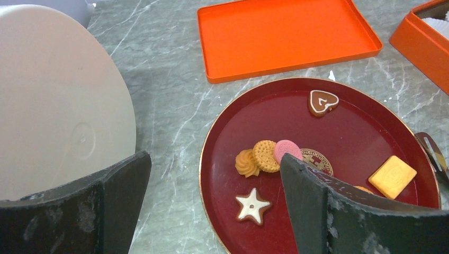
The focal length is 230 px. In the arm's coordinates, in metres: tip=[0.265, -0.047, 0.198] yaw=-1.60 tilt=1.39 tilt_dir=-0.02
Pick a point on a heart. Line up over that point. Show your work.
Heart: pixel (323, 100)
Going straight down, the gripper lands at: (228, 206)
Error right in the picture ≈ 0.151 m
Error up in the picture ≈ 0.159 m
Picture right, in the arm's axes = (cos(yaw), sin(yaw)) = (cos(-1.60), sin(-1.60)) = (-0.029, -1.000)
Picture up, in the arm's axes = (-sin(yaw), cos(yaw)) = (1.000, -0.029)
Move = error right × picture right + error up × picture up = 0.151 × (-0.029, -1.000) + 0.159 × (1.000, -0.029) = (0.155, -0.156) m
Goal = tip + move = (0.265, -0.047) + (0.155, -0.156) = (0.420, -0.203) m
Length of the move = √(0.155² + (-0.156)²) = 0.220 m
Lined up before the move (within 0.02 m)? 0.220 ≥ 0.02, so no
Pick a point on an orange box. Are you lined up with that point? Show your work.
Orange box: pixel (416, 41)
Going straight down, the gripper lands at: (228, 206)
Error right in the picture ≈ 0.312 m
Error up in the picture ≈ 0.252 m
Picture right, in the arm's axes = (cos(yaw), sin(yaw)) = (cos(-1.60), sin(-1.60)) = (-0.029, -1.000)
Picture up, in the arm's axes = (-sin(yaw), cos(yaw)) = (1.000, -0.029)
Move = error right × picture right + error up × picture up = 0.312 × (-0.029, -1.000) + 0.252 × (1.000, -0.029) = (0.243, -0.319) m
Goal = tip + move = (0.265, -0.047) + (0.243, -0.319) = (0.508, -0.366) m
Length of the move = √(0.243² + (-0.319)²) = 0.401 m
Lined up (within 0.02 m)? 0.401 ≥ 0.02, so no
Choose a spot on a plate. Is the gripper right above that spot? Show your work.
Plate: pixel (360, 134)
Going straight down, the gripper lands at: (228, 206)
Error right in the picture ≈ 0.200 m
Error up in the picture ≈ 0.103 m
Picture right, in the arm's axes = (cos(yaw), sin(yaw)) = (cos(-1.60), sin(-1.60)) = (-0.029, -1.000)
Picture up, in the arm's axes = (-sin(yaw), cos(yaw)) = (1.000, -0.029)
Move = error right × picture right + error up × picture up = 0.200 × (-0.029, -1.000) + 0.103 × (1.000, -0.029) = (0.097, -0.203) m
Goal = tip + move = (0.265, -0.047) + (0.097, -0.203) = (0.362, -0.250) m
Length of the move = √(0.097² + (-0.203)²) = 0.225 m
Lined up (within 0.02 m)? 0.225 ≥ 0.02, so no
